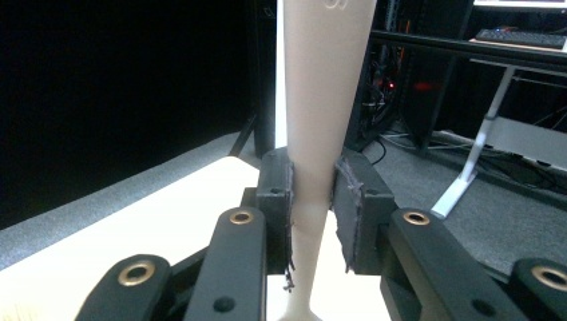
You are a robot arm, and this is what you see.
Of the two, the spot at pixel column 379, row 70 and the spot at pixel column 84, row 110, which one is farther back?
spot at pixel column 379, row 70

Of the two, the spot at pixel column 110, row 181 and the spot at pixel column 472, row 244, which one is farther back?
spot at pixel column 110, row 181

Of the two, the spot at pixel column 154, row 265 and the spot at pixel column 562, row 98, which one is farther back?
spot at pixel column 562, row 98

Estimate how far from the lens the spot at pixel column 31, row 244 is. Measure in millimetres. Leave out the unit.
1151

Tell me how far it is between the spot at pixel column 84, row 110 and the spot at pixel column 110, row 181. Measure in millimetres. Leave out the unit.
354

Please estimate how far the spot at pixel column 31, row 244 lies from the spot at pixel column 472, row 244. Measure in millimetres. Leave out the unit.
1762

